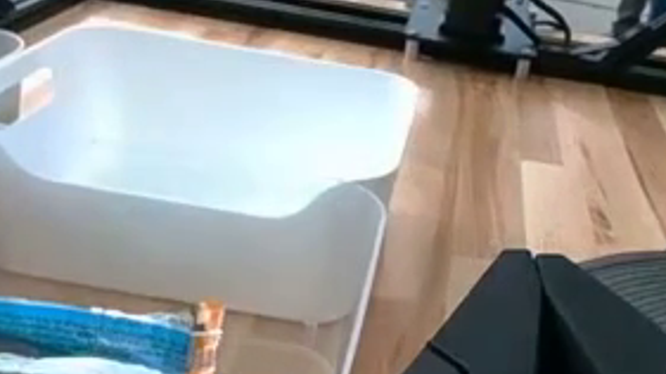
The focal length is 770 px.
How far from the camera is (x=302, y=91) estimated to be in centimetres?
45.3

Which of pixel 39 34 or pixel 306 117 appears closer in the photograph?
pixel 306 117

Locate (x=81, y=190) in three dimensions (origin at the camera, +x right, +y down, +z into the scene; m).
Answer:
(-0.103, 0.001, 0.348)

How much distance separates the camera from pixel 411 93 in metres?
0.42

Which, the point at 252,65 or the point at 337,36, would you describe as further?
the point at 337,36

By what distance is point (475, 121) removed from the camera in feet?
1.94

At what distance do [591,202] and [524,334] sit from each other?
443mm

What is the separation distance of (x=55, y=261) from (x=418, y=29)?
0.42 meters

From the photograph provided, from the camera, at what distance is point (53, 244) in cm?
37.0

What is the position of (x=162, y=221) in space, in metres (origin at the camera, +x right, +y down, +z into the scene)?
(-0.070, 0.014, 0.346)

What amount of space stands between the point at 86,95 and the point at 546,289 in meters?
0.41

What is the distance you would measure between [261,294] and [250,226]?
39mm

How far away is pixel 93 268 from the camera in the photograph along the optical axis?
0.37 meters

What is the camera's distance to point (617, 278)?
0.41 meters

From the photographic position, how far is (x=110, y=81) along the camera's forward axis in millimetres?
473

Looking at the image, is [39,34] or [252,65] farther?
[39,34]

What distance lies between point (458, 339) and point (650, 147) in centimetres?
54.6

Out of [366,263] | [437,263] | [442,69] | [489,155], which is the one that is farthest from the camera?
[442,69]

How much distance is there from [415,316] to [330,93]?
14.3 centimetres

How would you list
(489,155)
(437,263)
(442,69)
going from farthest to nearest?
1. (442,69)
2. (489,155)
3. (437,263)

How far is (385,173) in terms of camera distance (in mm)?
326

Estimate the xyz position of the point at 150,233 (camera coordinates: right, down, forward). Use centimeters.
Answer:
(-7.6, 2.0, 35.2)

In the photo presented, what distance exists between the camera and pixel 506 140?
0.56 m
